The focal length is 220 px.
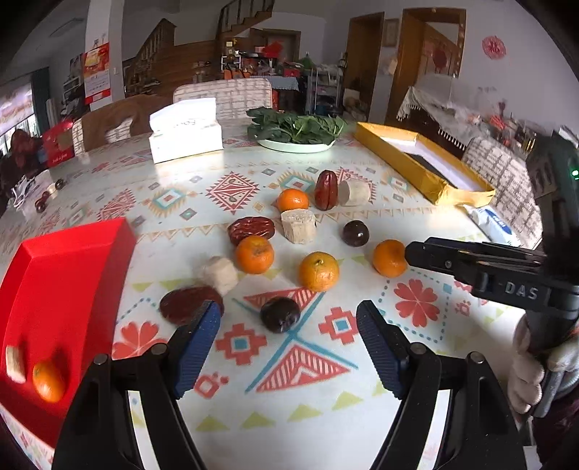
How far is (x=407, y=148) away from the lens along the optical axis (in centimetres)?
51.4

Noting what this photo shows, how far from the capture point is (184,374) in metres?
0.065

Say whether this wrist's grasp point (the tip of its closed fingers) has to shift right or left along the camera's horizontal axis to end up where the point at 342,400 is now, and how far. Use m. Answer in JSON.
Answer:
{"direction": "right", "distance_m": 0.037}

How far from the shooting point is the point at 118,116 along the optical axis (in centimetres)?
58.2

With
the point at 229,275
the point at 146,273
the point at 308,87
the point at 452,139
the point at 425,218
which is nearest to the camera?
the point at 229,275

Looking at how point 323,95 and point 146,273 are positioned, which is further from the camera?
point 323,95

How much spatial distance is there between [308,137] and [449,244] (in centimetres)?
31.9

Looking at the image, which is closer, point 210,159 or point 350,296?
point 350,296

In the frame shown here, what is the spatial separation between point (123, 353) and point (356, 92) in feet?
13.193

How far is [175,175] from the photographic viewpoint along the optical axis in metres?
0.319

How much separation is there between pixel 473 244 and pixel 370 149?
37.9 cm

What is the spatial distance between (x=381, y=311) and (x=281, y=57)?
3219 millimetres

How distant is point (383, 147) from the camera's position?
406 mm

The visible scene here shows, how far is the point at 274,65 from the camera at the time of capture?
2275mm

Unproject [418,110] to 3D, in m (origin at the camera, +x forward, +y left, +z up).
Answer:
(1.295, -1.024, 1.050)

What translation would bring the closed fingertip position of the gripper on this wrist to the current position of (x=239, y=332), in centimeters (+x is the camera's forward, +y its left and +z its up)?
(2.5, 3.6, -3.1)

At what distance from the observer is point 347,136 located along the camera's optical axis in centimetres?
51.9

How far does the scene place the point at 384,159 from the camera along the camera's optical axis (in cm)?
41.4

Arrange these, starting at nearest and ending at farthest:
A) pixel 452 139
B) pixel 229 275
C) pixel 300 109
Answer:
pixel 229 275 → pixel 452 139 → pixel 300 109

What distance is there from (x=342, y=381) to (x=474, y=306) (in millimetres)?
176

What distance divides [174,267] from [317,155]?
12.76 inches

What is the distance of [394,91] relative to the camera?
2.011 metres

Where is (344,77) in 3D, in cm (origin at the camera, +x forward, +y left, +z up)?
(298.1, -97.2, 287.9)

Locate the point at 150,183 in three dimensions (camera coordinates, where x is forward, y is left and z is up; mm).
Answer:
(302, 224, 98)

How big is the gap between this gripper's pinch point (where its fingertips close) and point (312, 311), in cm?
5.1

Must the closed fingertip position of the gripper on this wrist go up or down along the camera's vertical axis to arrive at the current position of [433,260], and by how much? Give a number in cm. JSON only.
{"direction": "up", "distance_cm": 2.3}

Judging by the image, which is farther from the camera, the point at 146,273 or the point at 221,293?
the point at 146,273
